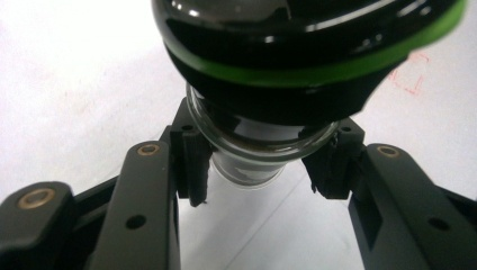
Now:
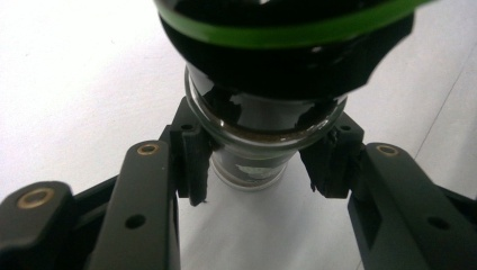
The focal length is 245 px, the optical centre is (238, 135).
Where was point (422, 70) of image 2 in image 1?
out of view
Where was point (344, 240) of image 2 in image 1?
out of view
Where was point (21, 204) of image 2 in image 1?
on the gripper
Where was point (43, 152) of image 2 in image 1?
out of view
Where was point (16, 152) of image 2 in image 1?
out of view
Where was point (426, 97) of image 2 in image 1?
out of view
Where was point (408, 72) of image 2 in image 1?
out of view
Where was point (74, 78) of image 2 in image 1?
out of view
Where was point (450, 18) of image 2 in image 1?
out of view
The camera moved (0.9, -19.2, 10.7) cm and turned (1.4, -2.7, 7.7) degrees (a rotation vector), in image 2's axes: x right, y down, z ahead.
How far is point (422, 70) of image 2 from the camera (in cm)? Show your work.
In image 1: out of view, so can't triangulate
Estimated depth ≈ 15.6 cm
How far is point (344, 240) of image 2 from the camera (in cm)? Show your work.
In image 1: out of view, so can't triangulate
Estimated depth ≈ 12.0 cm
